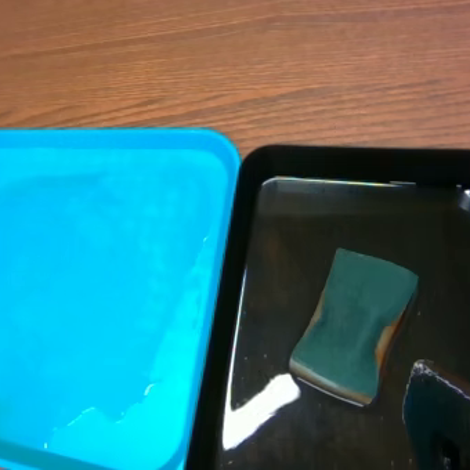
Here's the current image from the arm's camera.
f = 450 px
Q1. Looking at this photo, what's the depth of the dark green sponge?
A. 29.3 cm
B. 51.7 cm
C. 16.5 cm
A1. A

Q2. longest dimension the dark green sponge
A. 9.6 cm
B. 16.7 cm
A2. A

